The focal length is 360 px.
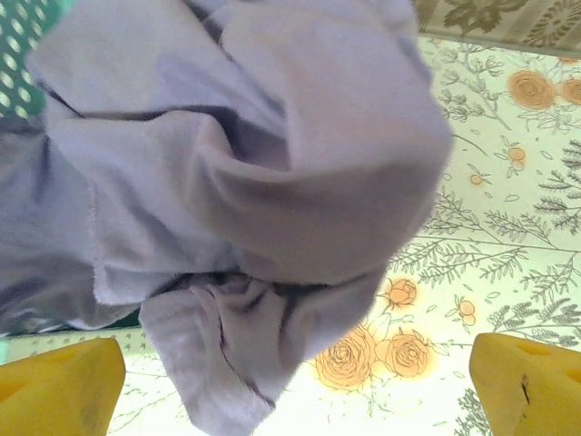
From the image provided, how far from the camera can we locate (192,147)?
133 millimetres

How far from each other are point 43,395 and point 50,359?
0.014 m

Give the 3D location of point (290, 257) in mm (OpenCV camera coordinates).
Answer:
(-1, 14, 129)

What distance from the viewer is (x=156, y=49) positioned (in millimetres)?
154

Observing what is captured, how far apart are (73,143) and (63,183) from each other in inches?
1.67

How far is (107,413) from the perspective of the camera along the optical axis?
87 mm

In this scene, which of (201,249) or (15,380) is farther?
(201,249)

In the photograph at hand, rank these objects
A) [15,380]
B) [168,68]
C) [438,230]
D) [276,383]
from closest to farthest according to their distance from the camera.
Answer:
[15,380] < [276,383] < [168,68] < [438,230]

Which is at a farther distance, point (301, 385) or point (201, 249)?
point (301, 385)

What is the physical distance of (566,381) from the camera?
0.215 ft

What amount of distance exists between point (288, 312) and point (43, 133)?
0.203m

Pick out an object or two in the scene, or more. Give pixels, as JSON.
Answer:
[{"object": "crumpled t-shirt", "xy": [245, 154]}]

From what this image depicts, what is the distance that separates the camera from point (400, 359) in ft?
0.746

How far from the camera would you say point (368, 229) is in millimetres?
130

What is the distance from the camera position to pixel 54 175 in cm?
21.5

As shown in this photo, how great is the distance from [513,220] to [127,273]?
25.9cm

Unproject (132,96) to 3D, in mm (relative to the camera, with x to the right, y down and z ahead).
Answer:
(-74, -55, 161)

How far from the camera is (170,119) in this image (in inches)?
5.66
